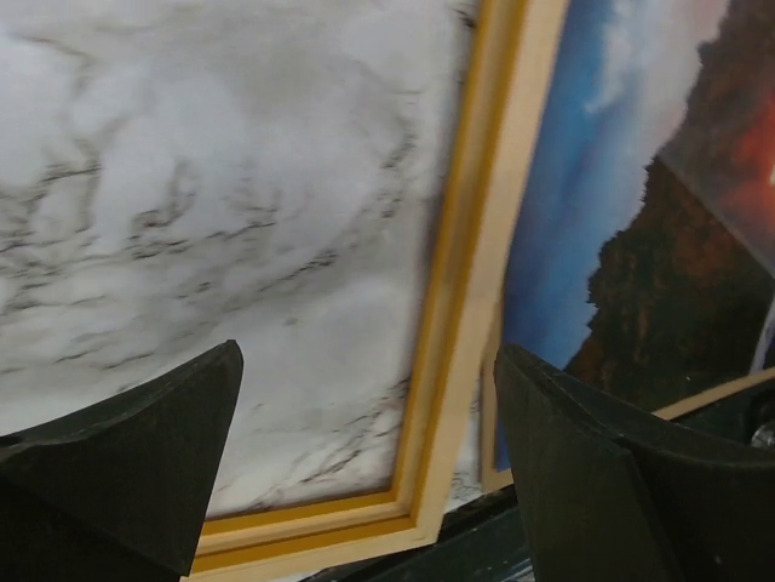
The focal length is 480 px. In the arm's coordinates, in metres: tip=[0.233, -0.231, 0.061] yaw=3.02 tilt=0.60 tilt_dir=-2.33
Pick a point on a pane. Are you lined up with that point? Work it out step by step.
Pane: pixel (222, 169)
Spot straight below the gripper: (329, 301)
Gap right in the picture ≈ -0.034 m
Gap up in the picture ≈ 0.054 m
Picture right, in the arm's axes = (cos(yaw), sin(yaw)) = (cos(3.02), sin(3.02)) = (-0.993, 0.121)
Picture up, in the arm's axes = (-sin(yaw), cos(yaw)) = (-0.121, -0.993)
Move = gap right × picture right + gap up × picture up = -0.034 × (-0.993, 0.121) + 0.054 × (-0.121, -0.993) = (0.027, -0.058) m
Target = tip + move = (0.233, -0.231) + (0.027, -0.058) = (0.260, -0.289) m
Distance to move = √(0.027² + (-0.058)²) = 0.064 m
Lined up (within 0.02 m)? 0.064 ≥ 0.02, so no
